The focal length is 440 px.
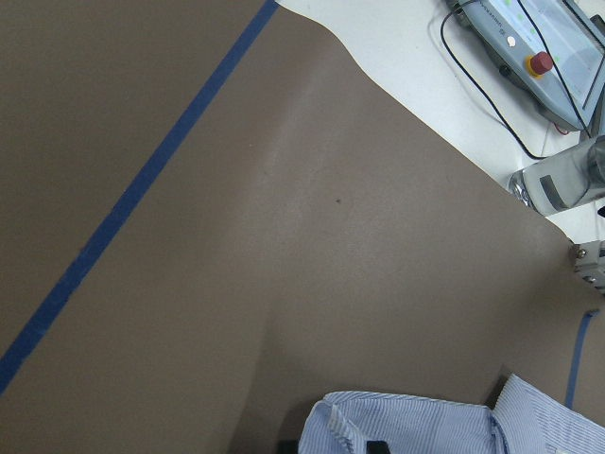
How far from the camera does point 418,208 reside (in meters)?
0.362

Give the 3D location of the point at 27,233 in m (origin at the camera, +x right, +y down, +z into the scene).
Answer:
(-0.148, 0.002, 0.235)

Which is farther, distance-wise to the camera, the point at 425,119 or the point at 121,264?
the point at 425,119

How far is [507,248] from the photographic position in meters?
0.398

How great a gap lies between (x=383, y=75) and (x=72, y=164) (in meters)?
0.383

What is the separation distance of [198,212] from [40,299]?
9.9cm

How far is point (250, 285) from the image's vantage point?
28.3cm

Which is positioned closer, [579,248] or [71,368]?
[71,368]

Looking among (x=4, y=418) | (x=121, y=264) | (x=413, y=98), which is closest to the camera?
(x=4, y=418)

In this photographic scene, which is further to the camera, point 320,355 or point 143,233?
point 320,355

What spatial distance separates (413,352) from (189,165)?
20.9 cm

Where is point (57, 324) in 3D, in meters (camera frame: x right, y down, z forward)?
(-0.129, 0.050, 0.231)

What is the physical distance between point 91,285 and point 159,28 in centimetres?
17.6

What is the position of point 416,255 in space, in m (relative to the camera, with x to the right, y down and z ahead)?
(0.090, 0.021, 0.350)

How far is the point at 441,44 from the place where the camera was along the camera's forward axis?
58.5 cm

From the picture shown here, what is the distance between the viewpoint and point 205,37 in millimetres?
311

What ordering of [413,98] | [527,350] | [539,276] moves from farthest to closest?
[413,98], [539,276], [527,350]

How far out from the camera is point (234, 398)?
0.862 ft

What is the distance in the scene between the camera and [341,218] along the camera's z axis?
0.326 meters

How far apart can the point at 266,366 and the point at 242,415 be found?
31mm

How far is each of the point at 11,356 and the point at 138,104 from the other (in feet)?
0.525

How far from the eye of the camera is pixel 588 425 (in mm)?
387

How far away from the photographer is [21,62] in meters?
0.254
